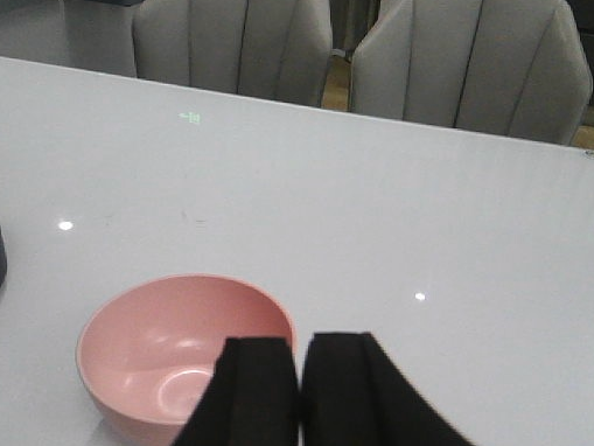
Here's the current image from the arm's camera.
> How far from the camera would you say the spot at (281, 434) is, in mm?
83 mm
> Is the spot at (289, 199) nearer the camera than the spot at (229, 320) is? (Y/N)
N
> Compared to the spot at (111, 396), how much farther from the lens is the spot at (437, 92), in mm?
952 mm
> Give an estimate of the distance between the spot at (568, 439) and the spot at (111, 396). [mm]
310 mm
> Depth order question: does the spot at (568, 439) come after the spot at (573, 124) going away from the camera? (Y/N)
N
